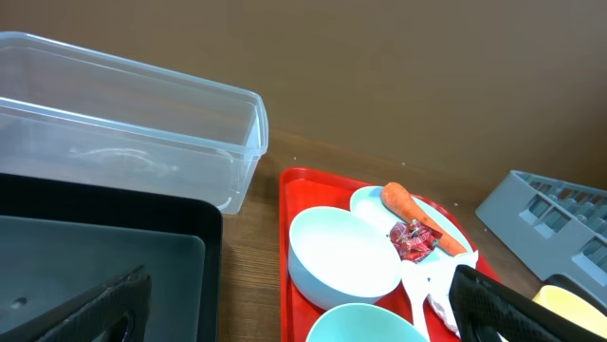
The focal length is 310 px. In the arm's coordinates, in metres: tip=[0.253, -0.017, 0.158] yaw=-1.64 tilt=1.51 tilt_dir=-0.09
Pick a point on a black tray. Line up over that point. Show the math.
Black tray: at (94, 248)
Where the gripper would land: below the picture
Offset right in the picture ≈ -0.139 m
Offset up in the picture ≈ 0.133 m
Picture right, in the arm's axes = (cos(yaw), sin(yaw)) = (cos(-1.64), sin(-1.64)) = (-0.069, -0.998)
Picture up, in the arm's axes = (-sin(yaw), cos(yaw)) = (0.998, -0.069)
Move = offset right × picture right + offset up × picture up = -0.139 × (-0.069, -0.998) + 0.133 × (0.998, -0.069) = (0.142, 0.130) m
New position = tip + move = (0.253, -0.017) + (0.142, 0.130) = (0.395, 0.113) m
Length of the move = √(0.142² + 0.130²) = 0.193 m
Already lined up (within 0.02 m)? 0.193 ≥ 0.02, so no
